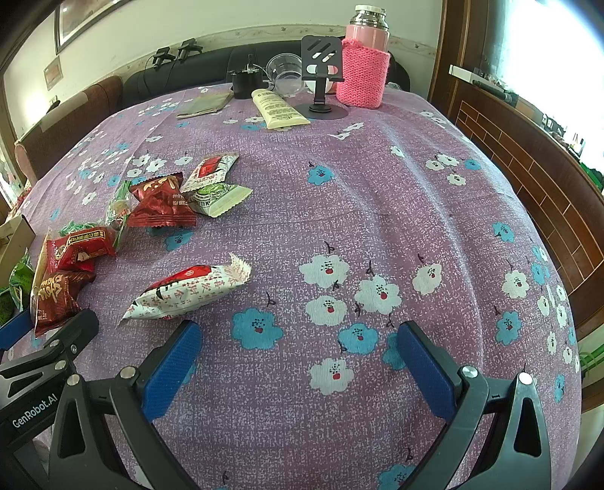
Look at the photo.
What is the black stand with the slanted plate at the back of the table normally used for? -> It is normally used to hold up a phone or tablet.
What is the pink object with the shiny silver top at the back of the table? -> It is a bottle or thermos with a silver lid.
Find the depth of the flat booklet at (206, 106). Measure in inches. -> 12.6
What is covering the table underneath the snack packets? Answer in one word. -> Tablecloth
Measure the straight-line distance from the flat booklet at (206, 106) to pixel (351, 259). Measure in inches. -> 14.7
